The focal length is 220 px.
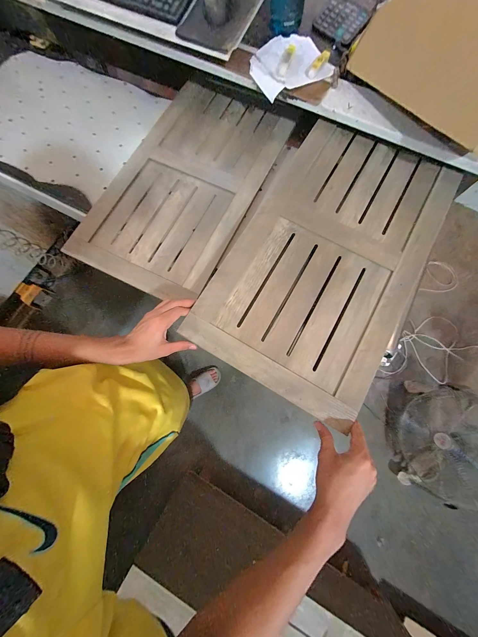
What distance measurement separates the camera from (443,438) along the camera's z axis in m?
1.105

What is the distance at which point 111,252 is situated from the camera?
576mm

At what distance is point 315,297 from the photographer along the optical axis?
482 mm

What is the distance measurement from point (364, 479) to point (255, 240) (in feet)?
1.607

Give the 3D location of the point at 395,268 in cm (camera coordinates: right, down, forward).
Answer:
(34.6, -11.1, 49.1)

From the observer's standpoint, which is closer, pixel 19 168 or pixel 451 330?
pixel 19 168

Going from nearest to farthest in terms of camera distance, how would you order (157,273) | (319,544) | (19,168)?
(319,544) → (157,273) → (19,168)

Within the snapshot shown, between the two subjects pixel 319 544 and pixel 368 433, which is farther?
pixel 368 433

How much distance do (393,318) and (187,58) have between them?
2.857 ft

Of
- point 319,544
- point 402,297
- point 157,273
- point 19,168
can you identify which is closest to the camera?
point 319,544

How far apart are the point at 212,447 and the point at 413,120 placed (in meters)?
1.649

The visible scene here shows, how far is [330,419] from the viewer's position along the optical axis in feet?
1.369

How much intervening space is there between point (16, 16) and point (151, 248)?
138.1cm

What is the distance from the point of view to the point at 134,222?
1.995ft

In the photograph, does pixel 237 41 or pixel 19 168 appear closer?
pixel 237 41

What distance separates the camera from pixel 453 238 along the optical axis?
1.681m

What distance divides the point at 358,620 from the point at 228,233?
66.49 inches

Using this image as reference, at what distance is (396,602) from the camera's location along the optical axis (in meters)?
1.153

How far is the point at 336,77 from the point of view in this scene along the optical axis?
1.878ft

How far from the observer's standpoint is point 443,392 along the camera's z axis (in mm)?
1255

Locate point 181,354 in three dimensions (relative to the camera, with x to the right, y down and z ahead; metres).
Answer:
(-0.393, 0.244, 1.512)

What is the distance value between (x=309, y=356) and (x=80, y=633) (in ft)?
1.384

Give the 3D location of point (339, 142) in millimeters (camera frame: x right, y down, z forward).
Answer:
(268, -468, 590)
